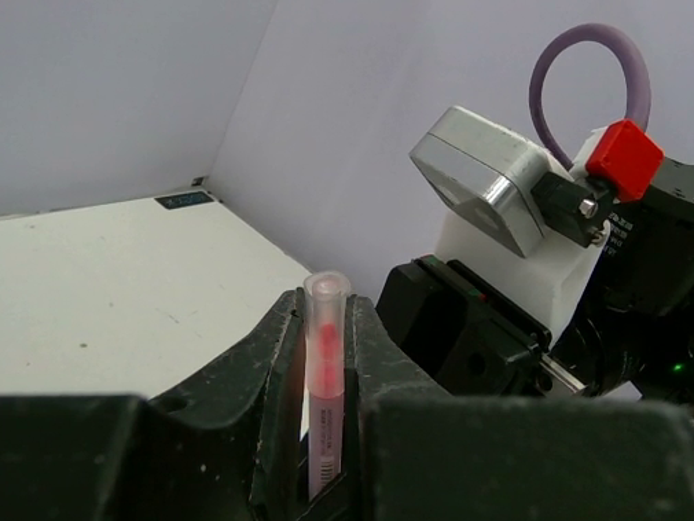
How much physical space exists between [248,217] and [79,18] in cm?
44.7

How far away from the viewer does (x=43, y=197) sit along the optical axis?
2.366ft

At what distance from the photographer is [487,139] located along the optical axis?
165 mm

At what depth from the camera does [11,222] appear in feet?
2.04

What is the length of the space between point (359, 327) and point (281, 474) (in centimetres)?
4.5

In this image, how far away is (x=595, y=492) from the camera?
1.22 inches

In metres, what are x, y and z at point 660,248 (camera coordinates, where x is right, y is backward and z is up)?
(0.121, -0.207, 0.005)

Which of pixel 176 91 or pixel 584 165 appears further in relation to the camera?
pixel 176 91

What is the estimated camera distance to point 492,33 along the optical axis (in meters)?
0.72

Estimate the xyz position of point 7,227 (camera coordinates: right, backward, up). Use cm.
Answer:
(-39.0, -61.3, 3.8)

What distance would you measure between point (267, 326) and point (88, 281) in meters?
0.56

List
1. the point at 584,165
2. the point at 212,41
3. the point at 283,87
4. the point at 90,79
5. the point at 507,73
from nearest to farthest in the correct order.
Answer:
1. the point at 584,165
2. the point at 90,79
3. the point at 507,73
4. the point at 212,41
5. the point at 283,87

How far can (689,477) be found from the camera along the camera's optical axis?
33 mm

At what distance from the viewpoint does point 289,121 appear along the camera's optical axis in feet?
2.94

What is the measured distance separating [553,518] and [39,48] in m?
0.71

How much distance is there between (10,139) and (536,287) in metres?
0.66

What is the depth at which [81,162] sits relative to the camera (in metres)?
0.74

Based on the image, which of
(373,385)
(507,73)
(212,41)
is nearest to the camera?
(373,385)

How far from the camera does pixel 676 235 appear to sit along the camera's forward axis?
0.20m

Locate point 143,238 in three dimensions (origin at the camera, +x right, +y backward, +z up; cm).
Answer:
(-26.8, -71.1, 2.9)

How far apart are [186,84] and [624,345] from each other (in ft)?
2.43

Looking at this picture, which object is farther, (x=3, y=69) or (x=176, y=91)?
(x=176, y=91)

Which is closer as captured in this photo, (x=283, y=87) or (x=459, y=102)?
(x=459, y=102)
